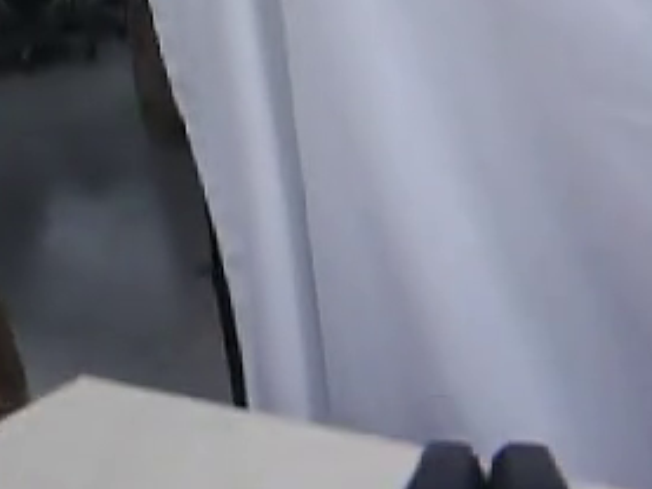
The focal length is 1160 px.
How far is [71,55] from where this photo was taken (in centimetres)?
654.8

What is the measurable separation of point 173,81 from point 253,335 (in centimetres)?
30.9

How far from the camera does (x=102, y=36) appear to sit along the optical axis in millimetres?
6320

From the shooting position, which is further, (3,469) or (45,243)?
(45,243)

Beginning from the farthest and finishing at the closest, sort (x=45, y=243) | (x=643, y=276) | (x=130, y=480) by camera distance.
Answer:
(x=45, y=243) → (x=643, y=276) → (x=130, y=480)

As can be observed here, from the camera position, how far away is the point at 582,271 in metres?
1.174

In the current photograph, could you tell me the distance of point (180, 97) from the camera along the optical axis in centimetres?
135.4

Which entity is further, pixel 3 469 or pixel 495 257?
pixel 495 257

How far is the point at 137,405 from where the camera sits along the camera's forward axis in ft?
3.746

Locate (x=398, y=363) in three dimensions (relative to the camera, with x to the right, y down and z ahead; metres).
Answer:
(0.082, 0.134, 1.305)

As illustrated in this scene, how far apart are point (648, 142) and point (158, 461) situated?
53.7 cm

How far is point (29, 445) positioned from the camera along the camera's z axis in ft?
3.607

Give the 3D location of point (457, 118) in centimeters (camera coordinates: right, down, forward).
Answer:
(13.7, -13.1, 119.6)

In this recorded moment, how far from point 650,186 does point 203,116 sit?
518mm

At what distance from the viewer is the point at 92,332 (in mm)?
3370

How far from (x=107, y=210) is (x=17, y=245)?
0.392m

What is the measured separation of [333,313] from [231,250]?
0.461 feet

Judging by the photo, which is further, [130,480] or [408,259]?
[408,259]

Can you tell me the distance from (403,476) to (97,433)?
1.024ft

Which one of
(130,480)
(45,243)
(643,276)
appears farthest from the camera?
(45,243)

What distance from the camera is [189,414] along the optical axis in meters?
1.110

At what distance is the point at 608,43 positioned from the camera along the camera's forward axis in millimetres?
1071

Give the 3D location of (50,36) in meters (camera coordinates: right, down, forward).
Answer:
(-1.423, -1.089, 6.269)
